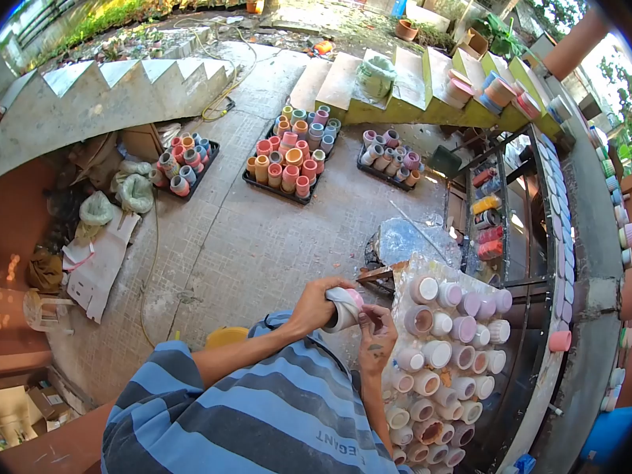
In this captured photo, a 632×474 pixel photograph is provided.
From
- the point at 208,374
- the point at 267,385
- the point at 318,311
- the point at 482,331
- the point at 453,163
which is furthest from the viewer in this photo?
the point at 453,163

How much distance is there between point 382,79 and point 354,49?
1598mm

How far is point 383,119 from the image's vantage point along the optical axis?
1.531 metres

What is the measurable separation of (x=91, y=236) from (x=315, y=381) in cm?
186.3

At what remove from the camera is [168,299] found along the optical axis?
51.47 inches

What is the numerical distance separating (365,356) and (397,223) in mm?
1025

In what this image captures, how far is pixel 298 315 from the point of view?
0.402 m

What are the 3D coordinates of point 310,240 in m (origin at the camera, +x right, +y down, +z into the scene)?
(-0.037, 0.023, 1.572)

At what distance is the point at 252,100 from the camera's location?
1797 mm

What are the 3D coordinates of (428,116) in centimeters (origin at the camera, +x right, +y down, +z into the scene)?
(77.2, -82.3, 137.8)

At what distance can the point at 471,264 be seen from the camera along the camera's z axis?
1.358 meters

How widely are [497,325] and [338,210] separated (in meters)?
1.211

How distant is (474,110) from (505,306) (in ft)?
3.918

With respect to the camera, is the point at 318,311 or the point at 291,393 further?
the point at 318,311

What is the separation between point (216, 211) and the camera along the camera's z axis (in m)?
1.503

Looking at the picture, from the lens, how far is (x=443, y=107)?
1.255 metres

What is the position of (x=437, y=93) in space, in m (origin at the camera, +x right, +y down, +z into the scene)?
(0.770, -0.907, 1.187)

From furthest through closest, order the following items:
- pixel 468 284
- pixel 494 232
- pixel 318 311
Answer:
pixel 494 232 → pixel 468 284 → pixel 318 311

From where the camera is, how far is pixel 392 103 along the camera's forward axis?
1.398 meters

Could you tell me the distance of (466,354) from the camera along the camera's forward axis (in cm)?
70.0

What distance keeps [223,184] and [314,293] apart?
4.592ft

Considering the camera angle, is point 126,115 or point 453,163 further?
point 453,163
